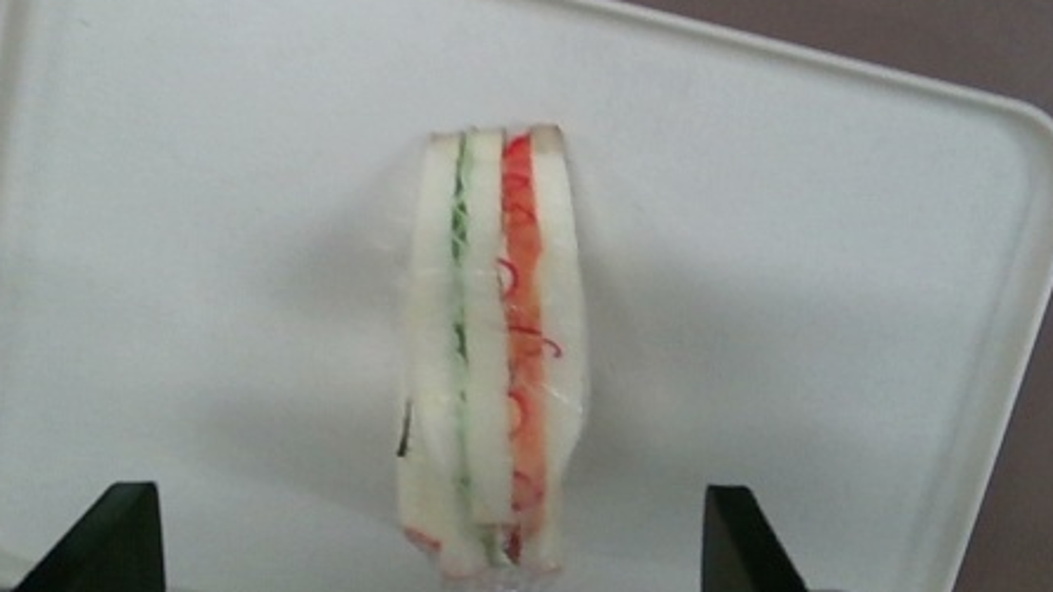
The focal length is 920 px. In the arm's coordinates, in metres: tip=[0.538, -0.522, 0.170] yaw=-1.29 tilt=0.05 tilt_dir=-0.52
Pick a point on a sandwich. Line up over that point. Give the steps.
Sandwich: at (495, 344)
Spot straight below the gripper: (451, 338)
Gap right in the picture: about 0.013 m
Gap up in the picture: about -0.002 m
Picture right, in the arm's axes = (cos(yaw), sin(yaw)) = (cos(-1.29), sin(-1.29)) = (0.277, -0.961)
Picture up, in the arm's axes = (-sin(yaw), cos(yaw)) = (0.961, 0.277)
Move = gap right * picture right + gap up * picture up = 0.013 * (0.277, -0.961) + (-0.002) * (0.961, 0.277) = (0.002, -0.013) m
Goal = tip + move = (0.538, -0.522) + (0.002, -0.013) = (0.540, -0.535) m
Distance to move = sqrt(0.002^2 + (-0.013)^2) = 0.013 m
Lined up to begin with (within 0.02 m)? 0.013 < 0.02, so yes
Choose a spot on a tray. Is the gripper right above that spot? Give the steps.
Tray: at (173, 216)
Spot straight below the gripper: (451, 338)
Gap right in the picture: about -0.097 m
Gap up in the picture: about 0.029 m
Picture right, in the arm's axes = (cos(yaw), sin(yaw)) = (cos(-1.29), sin(-1.29)) = (0.277, -0.961)
Picture up, in the arm's axes = (-sin(yaw), cos(yaw)) = (0.961, 0.277)
Move = gap right * picture right + gap up * picture up = -0.097 * (0.277, -0.961) + 0.029 * (0.961, 0.277) = (0.001, 0.101) m
Goal = tip + move = (0.538, -0.522) + (0.001, 0.101) = (0.539, -0.421) m
Distance to move = sqrt(0.001^2 + 0.101^2) = 0.101 m
Lined up (within 0.02 m)? 0.101 >= 0.02, so no
